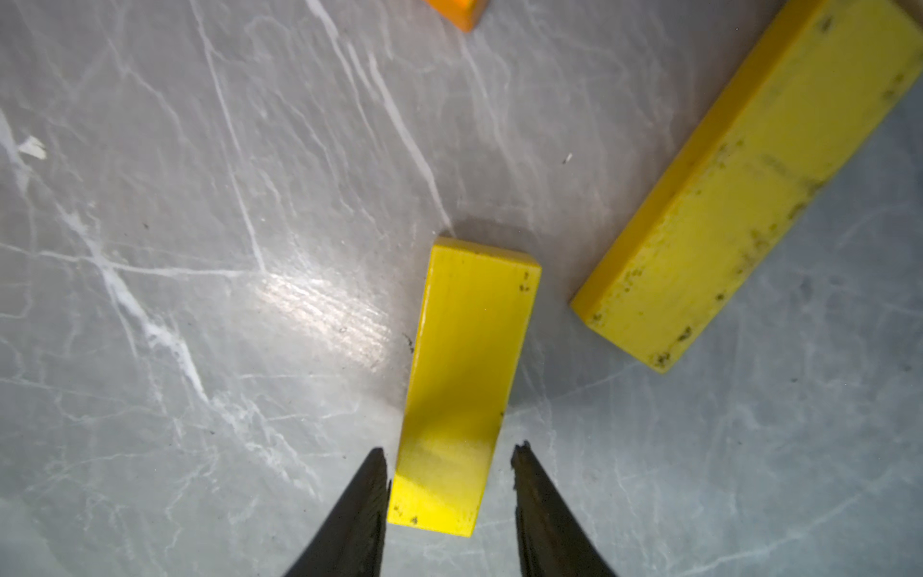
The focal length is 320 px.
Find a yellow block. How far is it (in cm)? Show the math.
Pixel: (469, 360)
Edges: (409, 378), (508, 397)
Apparent size = √((508 - 409)² + (397 - 378)²) = 101 px
True size ≈ 2.9 cm
Depth = focal length × true size / apparent size = 320 × 2.9 / 101 = 9.2 cm
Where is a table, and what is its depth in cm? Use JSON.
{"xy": [200, 300], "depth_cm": 10.4}
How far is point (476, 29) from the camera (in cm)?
8.3
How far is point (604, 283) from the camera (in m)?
0.09
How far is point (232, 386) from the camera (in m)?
0.11
